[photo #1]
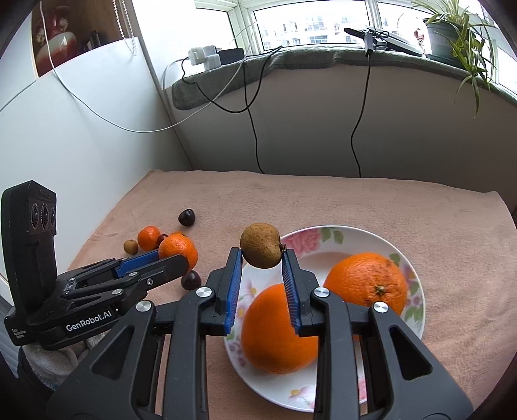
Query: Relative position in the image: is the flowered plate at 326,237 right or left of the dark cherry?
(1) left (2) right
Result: (2) right
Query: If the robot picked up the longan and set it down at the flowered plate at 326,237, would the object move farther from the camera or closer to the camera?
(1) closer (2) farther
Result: (2) farther
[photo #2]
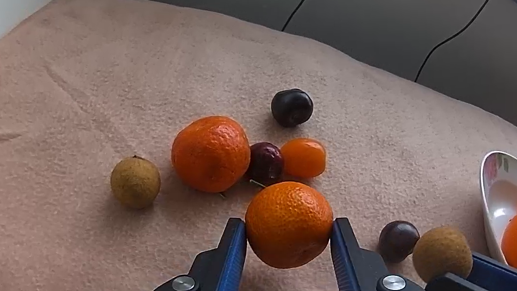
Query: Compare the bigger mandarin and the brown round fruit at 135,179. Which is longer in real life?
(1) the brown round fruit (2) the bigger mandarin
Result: (2) the bigger mandarin
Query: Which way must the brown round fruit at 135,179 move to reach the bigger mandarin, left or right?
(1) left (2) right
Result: (2) right
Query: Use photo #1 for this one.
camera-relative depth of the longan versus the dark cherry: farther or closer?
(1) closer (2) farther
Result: (1) closer
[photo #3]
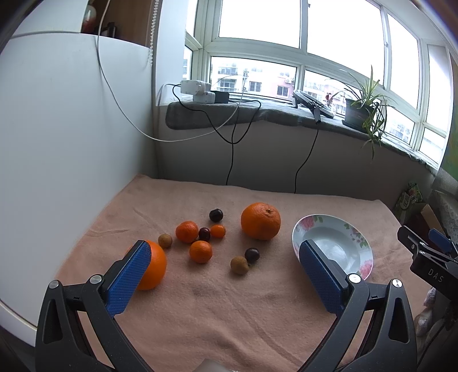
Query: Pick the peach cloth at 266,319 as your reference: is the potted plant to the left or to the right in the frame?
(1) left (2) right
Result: (2) right
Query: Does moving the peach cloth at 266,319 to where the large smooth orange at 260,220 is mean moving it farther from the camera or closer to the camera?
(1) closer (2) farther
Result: (2) farther
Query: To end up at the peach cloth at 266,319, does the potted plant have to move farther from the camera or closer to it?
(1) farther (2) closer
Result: (2) closer
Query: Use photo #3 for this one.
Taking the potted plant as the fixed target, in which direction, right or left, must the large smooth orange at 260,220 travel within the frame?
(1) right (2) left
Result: (1) right
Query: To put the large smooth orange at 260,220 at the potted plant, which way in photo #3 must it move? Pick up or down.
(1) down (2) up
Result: (2) up
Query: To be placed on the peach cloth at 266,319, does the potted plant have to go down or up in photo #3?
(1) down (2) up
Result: (1) down
